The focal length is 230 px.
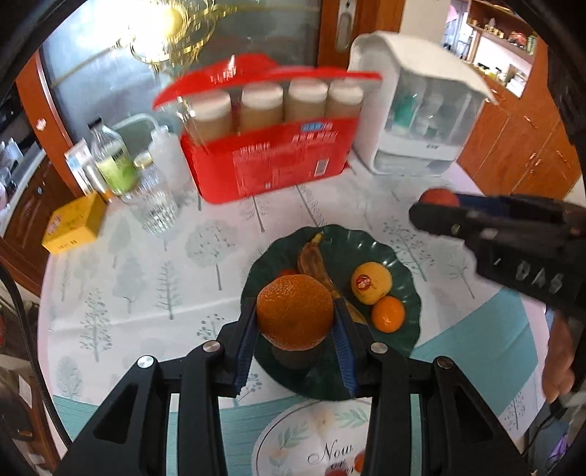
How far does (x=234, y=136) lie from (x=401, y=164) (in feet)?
1.184

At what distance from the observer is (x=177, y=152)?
1.134ft

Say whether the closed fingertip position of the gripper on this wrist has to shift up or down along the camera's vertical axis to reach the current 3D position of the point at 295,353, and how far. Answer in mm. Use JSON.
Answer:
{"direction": "down", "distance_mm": 74}

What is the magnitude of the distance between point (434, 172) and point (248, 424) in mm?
620

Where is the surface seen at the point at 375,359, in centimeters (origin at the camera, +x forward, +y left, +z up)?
(6.8, -2.9, -3.9)

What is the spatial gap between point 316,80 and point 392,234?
27.7 cm

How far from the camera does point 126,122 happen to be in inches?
10.97

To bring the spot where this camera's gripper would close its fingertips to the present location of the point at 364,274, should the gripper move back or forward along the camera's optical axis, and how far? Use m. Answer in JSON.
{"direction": "forward", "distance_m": 0.136}

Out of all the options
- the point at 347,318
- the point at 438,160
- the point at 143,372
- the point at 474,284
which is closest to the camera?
the point at 143,372

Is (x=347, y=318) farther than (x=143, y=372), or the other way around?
(x=347, y=318)

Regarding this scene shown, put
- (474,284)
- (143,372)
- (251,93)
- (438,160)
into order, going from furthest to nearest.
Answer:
(438,160) > (474,284) > (251,93) > (143,372)

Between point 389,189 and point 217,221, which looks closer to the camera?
point 217,221

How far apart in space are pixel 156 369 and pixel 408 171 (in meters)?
0.542

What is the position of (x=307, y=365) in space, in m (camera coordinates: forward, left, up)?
(0.219, -0.017, -0.127)

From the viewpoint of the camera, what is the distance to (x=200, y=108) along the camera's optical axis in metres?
0.218

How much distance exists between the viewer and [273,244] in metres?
0.312

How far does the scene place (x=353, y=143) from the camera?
0.448 meters

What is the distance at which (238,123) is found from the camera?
10.39 inches

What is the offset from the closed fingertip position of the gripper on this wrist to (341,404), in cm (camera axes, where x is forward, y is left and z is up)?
(9.8, -6.4, -16.2)

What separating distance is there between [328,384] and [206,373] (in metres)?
0.222

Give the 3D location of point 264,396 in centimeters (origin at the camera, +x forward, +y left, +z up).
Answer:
(23.3, 3.3, -18.2)

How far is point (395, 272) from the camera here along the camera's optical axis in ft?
0.995

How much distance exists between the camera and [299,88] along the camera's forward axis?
0.250 metres

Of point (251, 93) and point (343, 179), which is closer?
point (251, 93)

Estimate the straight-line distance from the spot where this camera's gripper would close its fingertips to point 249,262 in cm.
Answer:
20.6

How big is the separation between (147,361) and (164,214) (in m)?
0.347

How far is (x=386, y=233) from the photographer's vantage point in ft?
1.193
